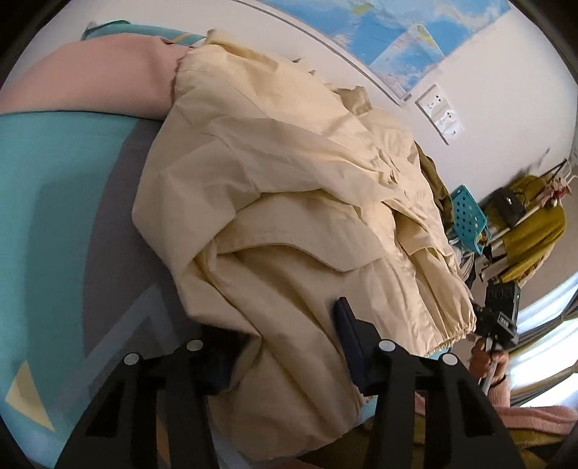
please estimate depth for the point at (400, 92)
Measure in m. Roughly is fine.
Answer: About 0.39 meters.
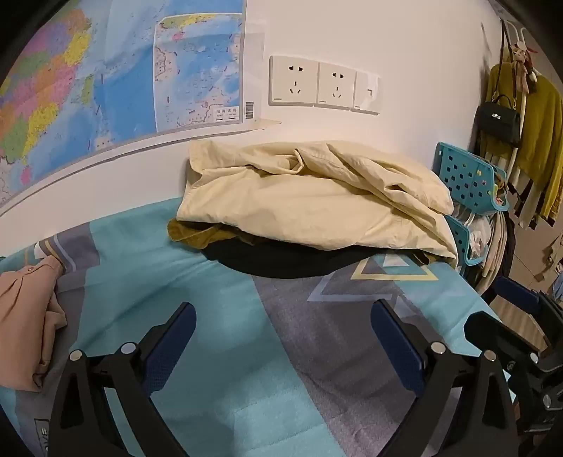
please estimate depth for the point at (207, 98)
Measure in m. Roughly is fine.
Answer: About 0.28 meters.
